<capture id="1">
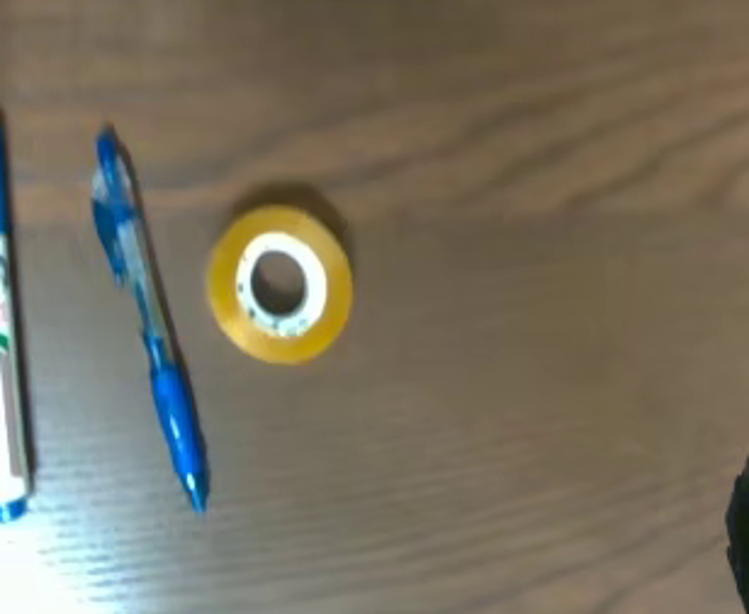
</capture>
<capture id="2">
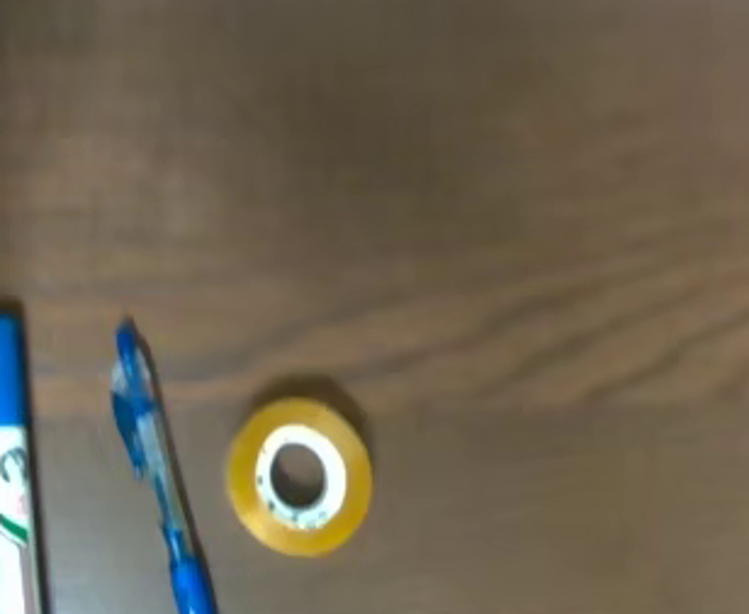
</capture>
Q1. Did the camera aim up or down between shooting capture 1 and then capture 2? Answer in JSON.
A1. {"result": "up"}

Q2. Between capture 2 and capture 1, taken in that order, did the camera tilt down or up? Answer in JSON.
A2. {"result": "down"}

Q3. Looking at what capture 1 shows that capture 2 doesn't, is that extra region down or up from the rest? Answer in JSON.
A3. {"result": "down"}

